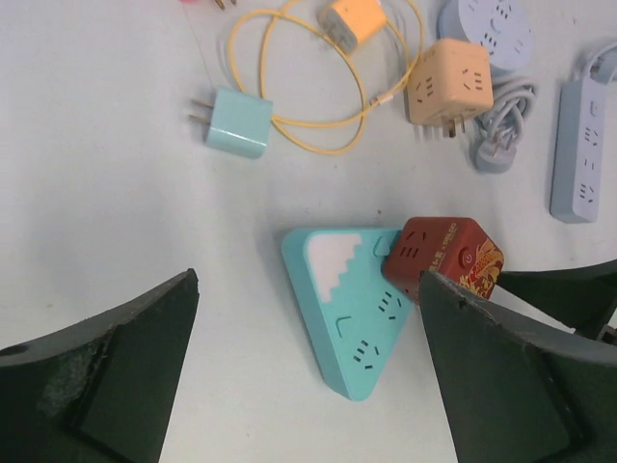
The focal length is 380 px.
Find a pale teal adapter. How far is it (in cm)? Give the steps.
Position in the image: (354, 313)
Edges: (338, 230), (369, 395)
Size in pixels = sqrt((369 - 338)^2 + (395 - 230)^2) = 168 px
True size ≈ 12.5 cm
Depth = focal length * true size / size in pixels = 380 * 12.5 / 168 = 28.3 cm
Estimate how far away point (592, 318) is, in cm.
29.4
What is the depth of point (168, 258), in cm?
26.5
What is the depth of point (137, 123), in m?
0.27
